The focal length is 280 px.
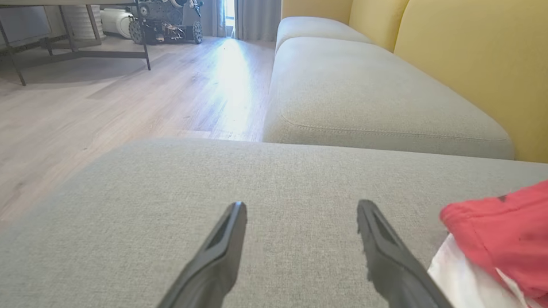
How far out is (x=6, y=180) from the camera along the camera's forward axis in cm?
93.6

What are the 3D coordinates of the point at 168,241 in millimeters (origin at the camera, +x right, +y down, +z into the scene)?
(-90, 75, 239)

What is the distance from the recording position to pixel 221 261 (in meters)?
0.079

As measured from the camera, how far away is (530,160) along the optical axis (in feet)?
1.898

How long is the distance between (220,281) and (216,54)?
2846 millimetres

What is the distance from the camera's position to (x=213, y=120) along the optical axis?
1418 mm

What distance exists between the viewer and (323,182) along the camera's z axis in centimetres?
31.6

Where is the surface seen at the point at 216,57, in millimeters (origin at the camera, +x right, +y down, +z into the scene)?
(-497, -851, 2633)

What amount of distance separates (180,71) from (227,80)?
38.0 cm

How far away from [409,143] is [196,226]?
0.478m

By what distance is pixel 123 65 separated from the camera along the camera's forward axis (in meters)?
2.190

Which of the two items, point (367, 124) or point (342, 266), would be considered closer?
point (342, 266)

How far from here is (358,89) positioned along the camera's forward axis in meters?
0.698

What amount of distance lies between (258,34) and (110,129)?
2.721 metres

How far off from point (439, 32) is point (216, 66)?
169.9 centimetres

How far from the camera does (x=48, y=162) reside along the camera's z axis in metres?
1.035

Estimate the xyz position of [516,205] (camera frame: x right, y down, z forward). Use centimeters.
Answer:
(19.1, 4.0, 19.9)

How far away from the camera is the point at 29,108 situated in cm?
144.4

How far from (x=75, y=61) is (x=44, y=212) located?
2400mm

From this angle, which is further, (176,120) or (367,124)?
(176,120)

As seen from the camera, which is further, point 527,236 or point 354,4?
point 354,4

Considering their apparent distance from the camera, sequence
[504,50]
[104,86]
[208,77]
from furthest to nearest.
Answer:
1. [208,77]
2. [104,86]
3. [504,50]

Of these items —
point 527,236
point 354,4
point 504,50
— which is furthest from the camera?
point 354,4
